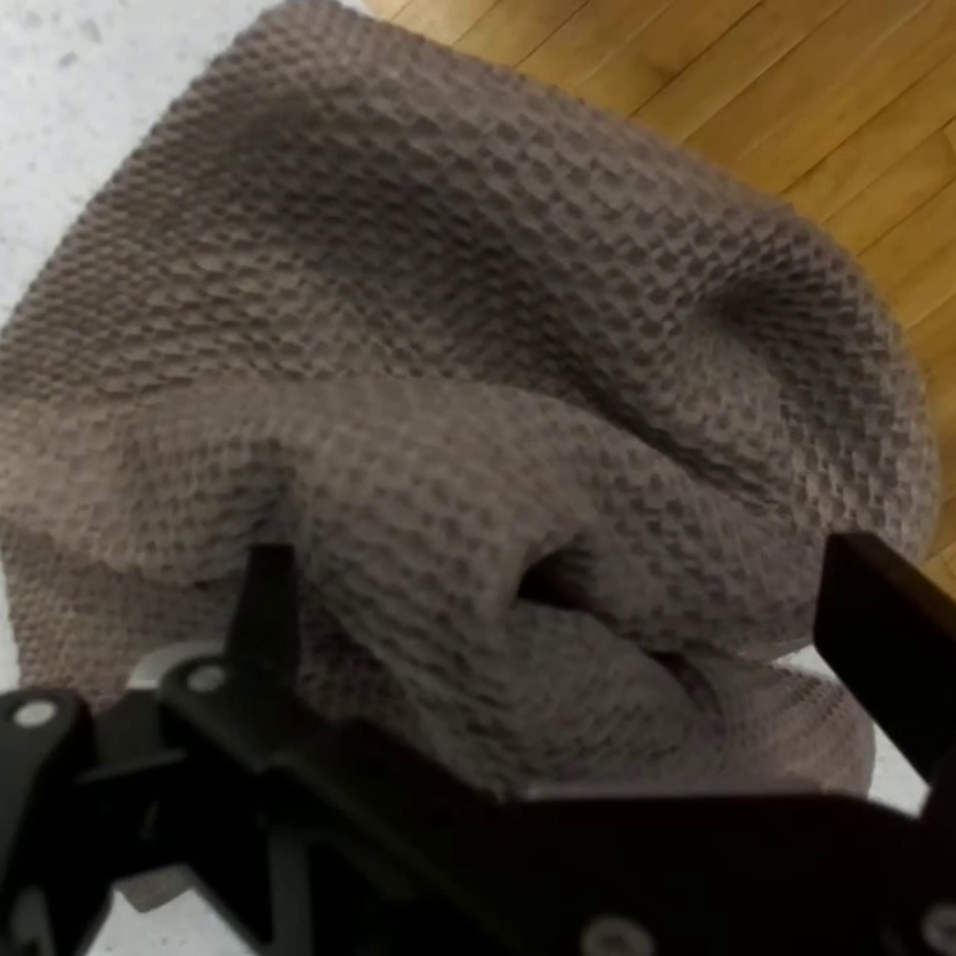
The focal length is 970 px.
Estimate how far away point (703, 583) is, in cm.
16.3
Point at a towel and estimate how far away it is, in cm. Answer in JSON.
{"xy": [424, 336], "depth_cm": 17.3}
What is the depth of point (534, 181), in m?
0.150
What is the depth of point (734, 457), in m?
0.168
